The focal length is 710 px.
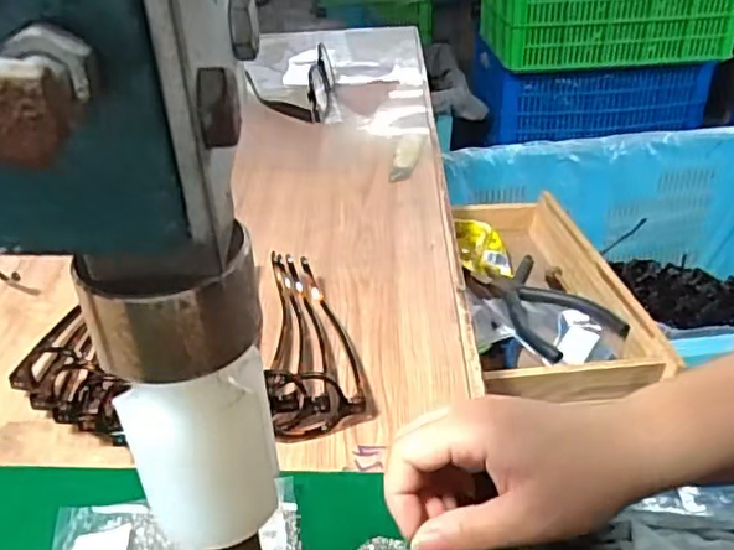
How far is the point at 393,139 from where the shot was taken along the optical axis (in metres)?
0.701

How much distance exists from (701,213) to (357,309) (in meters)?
0.827

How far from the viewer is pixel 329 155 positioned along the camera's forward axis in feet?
2.265

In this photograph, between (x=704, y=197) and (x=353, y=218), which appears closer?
(x=353, y=218)

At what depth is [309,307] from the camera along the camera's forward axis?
0.483 meters

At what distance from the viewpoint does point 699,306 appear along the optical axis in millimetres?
1028

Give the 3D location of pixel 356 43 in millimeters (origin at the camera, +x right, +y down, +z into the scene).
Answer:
(-14, -315, 962)

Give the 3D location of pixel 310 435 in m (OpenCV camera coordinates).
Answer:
(-0.032, 0.090, 0.394)

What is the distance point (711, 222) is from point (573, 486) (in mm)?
949

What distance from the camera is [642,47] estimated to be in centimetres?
188.0

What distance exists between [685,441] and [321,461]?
182 millimetres

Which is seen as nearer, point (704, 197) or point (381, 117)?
point (381, 117)

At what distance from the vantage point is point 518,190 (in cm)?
108.2

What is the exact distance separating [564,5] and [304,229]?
150.7 centimetres

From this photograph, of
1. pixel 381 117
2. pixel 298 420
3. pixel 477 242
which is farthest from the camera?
pixel 381 117

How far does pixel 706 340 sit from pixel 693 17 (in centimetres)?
148.6

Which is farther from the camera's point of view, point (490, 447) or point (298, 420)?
point (298, 420)

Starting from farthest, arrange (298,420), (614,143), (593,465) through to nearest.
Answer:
(614,143) > (298,420) > (593,465)

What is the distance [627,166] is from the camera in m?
1.075

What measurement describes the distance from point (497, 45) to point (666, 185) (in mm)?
1074

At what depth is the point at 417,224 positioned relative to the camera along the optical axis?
0.572 meters

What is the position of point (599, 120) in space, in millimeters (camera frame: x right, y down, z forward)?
(665, -442, 2019)

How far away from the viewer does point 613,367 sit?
0.534m
